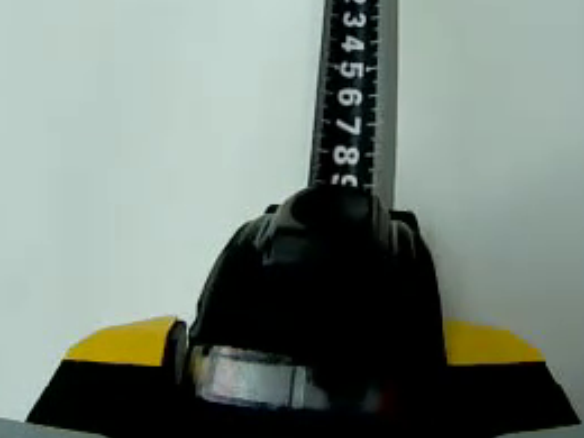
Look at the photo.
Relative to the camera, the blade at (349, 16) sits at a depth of 16.6 centimetres.
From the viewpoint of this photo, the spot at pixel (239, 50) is 17.8 centimetres away.
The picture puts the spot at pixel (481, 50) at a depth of 16.5 centimetres.
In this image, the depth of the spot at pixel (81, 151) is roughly 17.7 centimetres.
